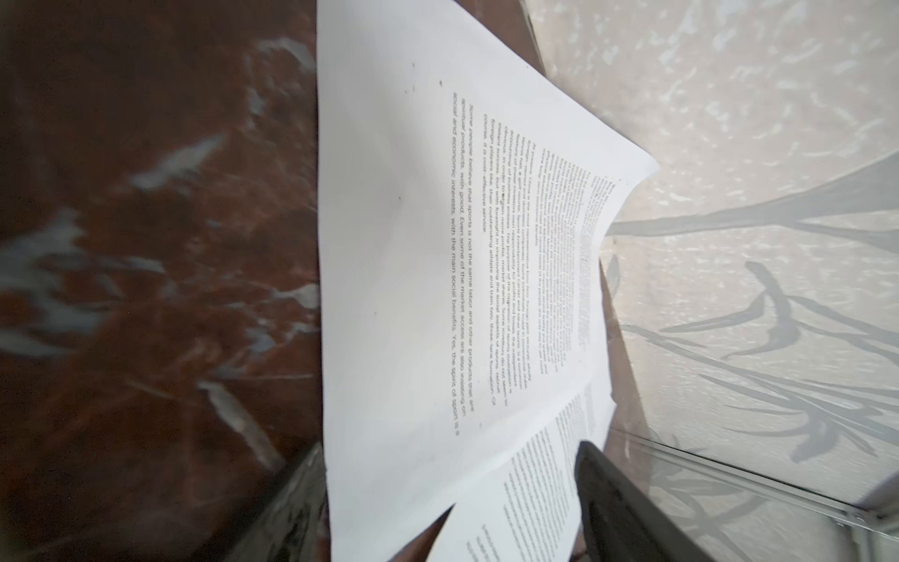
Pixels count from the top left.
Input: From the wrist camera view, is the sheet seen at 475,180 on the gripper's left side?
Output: No
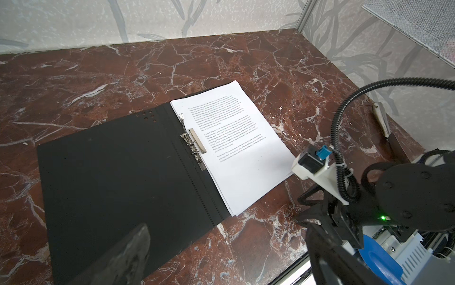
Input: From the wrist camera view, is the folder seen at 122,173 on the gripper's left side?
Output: Yes
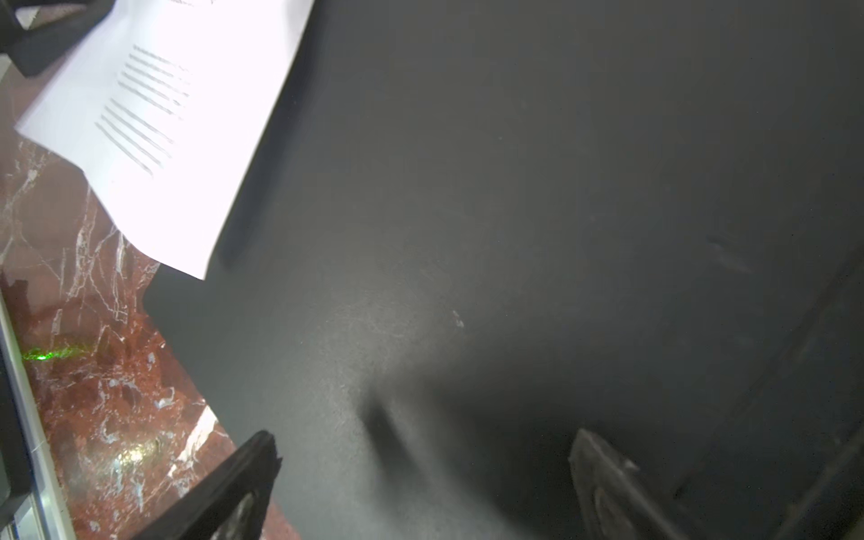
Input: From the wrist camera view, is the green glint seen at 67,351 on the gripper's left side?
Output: Yes
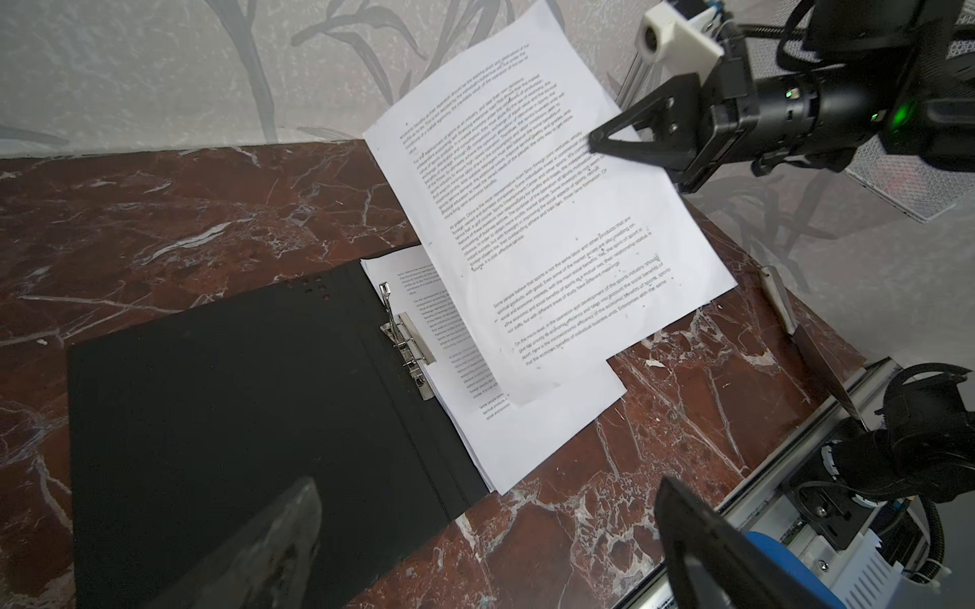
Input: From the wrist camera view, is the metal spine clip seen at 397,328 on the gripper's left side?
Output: Yes
